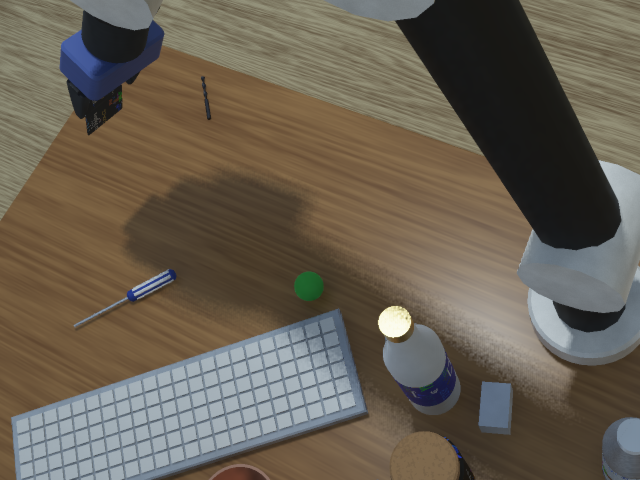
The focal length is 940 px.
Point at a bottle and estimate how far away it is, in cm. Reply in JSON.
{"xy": [418, 362], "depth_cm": 90.7}
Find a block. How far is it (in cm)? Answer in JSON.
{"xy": [496, 408], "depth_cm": 100.1}
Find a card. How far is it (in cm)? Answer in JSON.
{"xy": [103, 109], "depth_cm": 107.3}
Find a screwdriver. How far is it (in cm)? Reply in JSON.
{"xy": [140, 291], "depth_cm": 119.5}
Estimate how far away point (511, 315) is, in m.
1.071
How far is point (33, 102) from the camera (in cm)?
221.5
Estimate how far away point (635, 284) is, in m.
1.013
